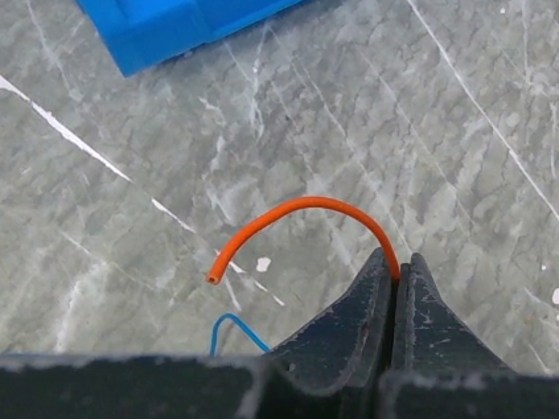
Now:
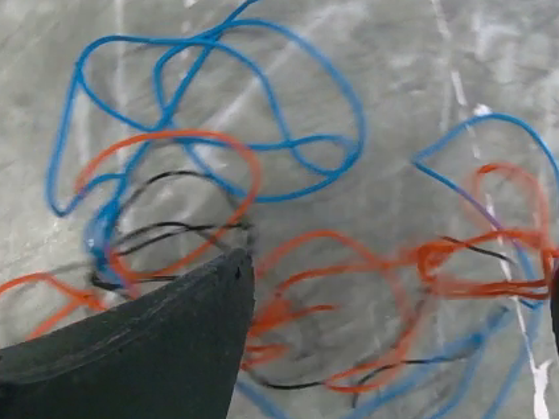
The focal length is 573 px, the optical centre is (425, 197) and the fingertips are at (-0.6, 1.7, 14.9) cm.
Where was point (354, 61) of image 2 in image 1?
[123, 309]
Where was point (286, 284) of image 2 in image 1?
out of view
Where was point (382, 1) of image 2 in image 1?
[120, 245]
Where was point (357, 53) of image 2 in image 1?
[123, 301]
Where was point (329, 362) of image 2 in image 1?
out of view
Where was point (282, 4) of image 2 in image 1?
[34, 311]
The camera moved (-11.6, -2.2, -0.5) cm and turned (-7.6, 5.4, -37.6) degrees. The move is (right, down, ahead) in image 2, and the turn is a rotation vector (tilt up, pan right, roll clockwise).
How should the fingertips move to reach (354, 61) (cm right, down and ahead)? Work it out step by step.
In image 1: (123, 309)
Lens distortion: small
Corrected for the turn = (123, 309) rotated by (7.6, -5.4, 37.6) degrees = (70, 4)
Disparity in x = 70 - 354 = -284 px
Pixels from centre = 70 - 425 = -355 px
Depth = (focal length * move right - pixels from centre * move ahead) / disparity = (573 * (-11.6) - (-355) * (-0.5)) / (-284) = (-6646.8 - 177.5) / (-284) = -6824.3 / (-284) = 24.0 cm
Right of the camera = (x - centre x) * depth / focal length = (354 - 425) * 24.0 / 573 = -3.0 cm
Down from the camera = (y - centre y) * depth / focal length = (61 - 197) * 24.0 / 573 = -5.7 cm
Offset = (right, down, depth) - fingertips = (-3.0, -5.7, 24.0) - (-0.6, 1.7, 14.9) = (-2.4, -7.4, 9.1) cm
Between the fingers? no
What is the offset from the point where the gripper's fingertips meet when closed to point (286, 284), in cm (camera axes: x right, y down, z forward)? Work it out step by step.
In image 1: out of view, so can't triangulate
Estimated depth: about 22.3 cm
Right of the camera = (x - centre x) * depth / focal length = (286 - 425) * 22.3 / 573 = -5.4 cm
Down from the camera = (y - centre y) * depth / focal length = (284 - 197) * 22.3 / 573 = 3.4 cm
Offset = (right, down, depth) - fingertips = (-5.4, 3.4, 22.3) - (-0.6, 1.7, 14.9) = (-4.8, 1.7, 7.4) cm
Between the fingers? no
